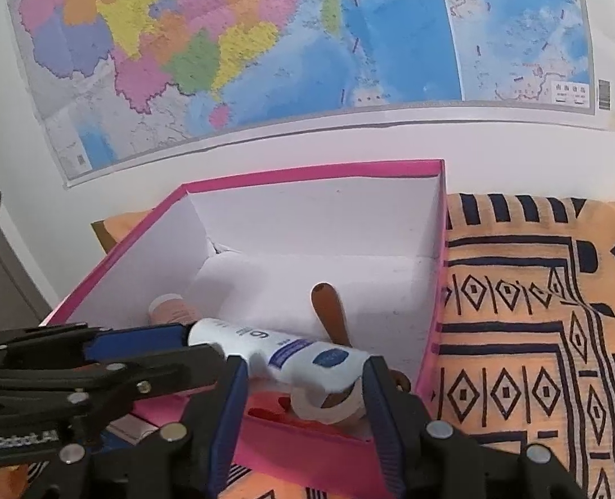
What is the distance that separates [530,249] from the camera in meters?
0.272

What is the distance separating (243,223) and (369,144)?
0.165 metres

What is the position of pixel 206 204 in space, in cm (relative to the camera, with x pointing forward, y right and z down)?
(39.3, -11.8, -5.4)

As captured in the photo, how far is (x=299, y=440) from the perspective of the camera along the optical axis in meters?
0.119

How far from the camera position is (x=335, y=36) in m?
0.283

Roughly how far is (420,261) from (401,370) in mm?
126

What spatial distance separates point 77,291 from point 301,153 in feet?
0.892

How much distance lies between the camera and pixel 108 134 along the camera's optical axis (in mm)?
491

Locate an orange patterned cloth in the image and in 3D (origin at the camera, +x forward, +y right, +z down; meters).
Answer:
(570, 375), at (0.187, 0.194, 0.087)

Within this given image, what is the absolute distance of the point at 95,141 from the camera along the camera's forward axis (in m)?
0.514

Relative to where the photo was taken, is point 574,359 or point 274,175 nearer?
point 574,359

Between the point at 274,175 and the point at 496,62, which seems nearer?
the point at 496,62

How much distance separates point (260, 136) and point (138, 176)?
0.263 meters

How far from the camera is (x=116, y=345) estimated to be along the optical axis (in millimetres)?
155

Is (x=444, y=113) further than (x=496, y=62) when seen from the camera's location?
Yes

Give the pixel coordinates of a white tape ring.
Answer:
[322,406]

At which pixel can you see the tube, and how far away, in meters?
(305,355), 0.125 meters

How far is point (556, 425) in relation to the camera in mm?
162

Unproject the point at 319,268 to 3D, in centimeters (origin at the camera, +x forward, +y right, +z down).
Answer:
(36.2, 1.3, 2.0)

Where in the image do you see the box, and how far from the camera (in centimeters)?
(317, 170), 31.6 centimeters

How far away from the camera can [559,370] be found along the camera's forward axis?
194 millimetres
